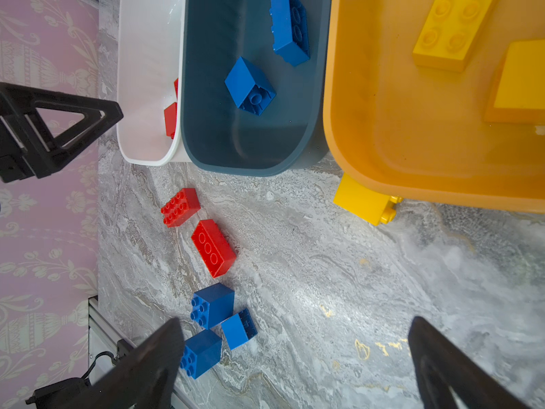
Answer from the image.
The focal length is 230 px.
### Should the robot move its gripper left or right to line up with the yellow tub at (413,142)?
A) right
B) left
A

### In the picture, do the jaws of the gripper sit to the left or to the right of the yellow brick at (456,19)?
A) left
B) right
A

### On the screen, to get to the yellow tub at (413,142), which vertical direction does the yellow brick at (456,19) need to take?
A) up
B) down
B

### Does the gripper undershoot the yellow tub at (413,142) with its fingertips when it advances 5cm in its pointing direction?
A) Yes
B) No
A

